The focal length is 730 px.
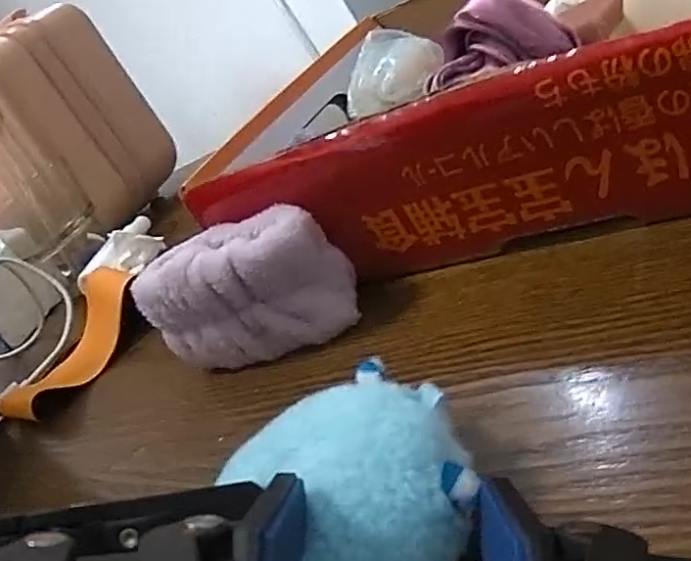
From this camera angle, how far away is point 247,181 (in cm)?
30.2

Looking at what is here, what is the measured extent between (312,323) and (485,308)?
0.241 feet

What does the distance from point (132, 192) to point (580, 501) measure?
580 mm

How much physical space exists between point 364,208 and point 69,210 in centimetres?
37.5

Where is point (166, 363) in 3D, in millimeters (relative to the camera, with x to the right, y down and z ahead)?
(-94, 43, 374)

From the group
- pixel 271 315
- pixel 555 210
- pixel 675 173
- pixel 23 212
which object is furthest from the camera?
pixel 23 212

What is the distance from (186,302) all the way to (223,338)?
24mm

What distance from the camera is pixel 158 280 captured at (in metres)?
0.301

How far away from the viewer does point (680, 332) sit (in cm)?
18.8

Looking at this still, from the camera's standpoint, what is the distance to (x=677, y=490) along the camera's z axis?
14.9cm

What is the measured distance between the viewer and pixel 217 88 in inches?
124.56

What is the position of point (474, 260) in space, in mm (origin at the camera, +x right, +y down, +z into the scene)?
(50, -8, 282)

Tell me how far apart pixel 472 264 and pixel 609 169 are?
0.235ft

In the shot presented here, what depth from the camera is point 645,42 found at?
19.2 cm

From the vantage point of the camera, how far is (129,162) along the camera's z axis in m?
0.664

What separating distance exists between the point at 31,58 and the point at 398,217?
472 mm

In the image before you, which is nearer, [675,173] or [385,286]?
[675,173]

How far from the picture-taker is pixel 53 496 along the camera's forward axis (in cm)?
32.8

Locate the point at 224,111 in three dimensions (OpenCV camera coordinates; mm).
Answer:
(-554, -773, 3238)

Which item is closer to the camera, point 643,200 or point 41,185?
point 643,200

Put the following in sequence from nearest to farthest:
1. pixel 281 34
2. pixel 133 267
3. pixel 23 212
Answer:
pixel 133 267
pixel 23 212
pixel 281 34

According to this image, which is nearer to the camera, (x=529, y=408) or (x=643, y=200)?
(x=529, y=408)

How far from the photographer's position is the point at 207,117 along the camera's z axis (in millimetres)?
3300
